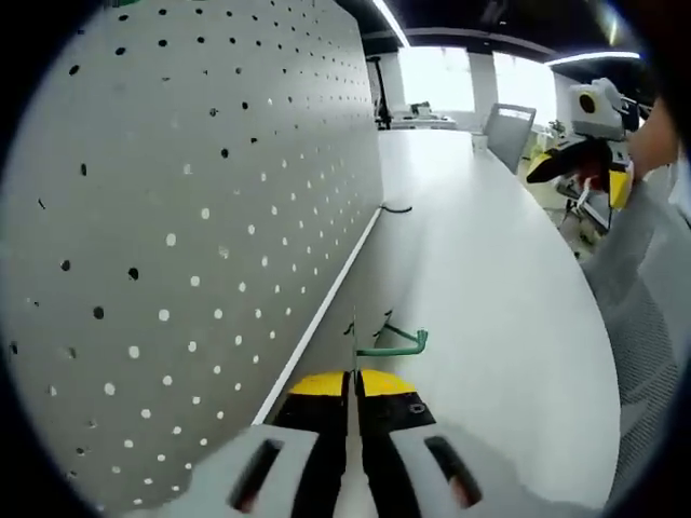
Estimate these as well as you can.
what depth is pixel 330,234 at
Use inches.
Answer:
9.5 inches.
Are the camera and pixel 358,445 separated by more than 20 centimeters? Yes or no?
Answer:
No.
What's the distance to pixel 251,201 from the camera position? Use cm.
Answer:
13.1 centimeters.
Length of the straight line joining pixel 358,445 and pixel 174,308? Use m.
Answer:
0.152 meters.
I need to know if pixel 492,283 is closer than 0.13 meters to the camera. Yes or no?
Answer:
No.
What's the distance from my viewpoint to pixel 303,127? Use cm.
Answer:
16.7 centimeters.
